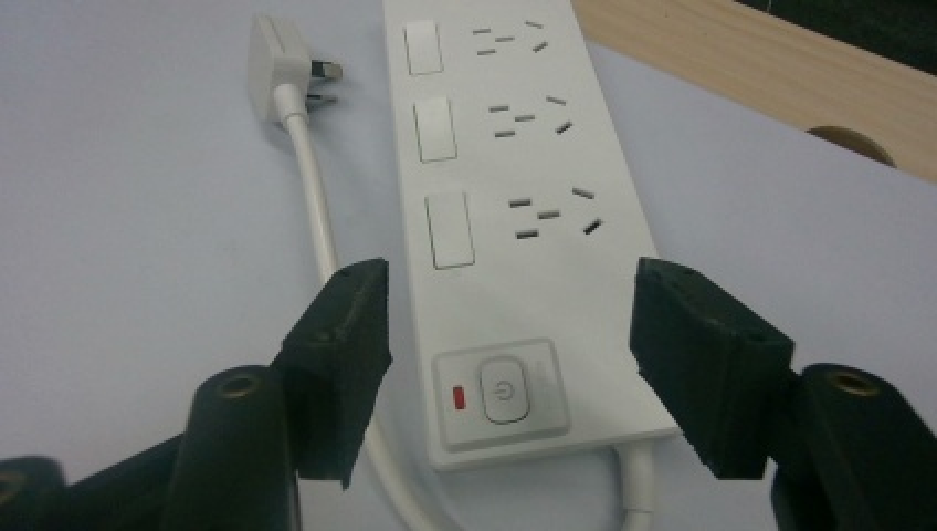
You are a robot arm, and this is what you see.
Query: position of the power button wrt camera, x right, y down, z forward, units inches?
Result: (0.4, 1.2, 5.7)
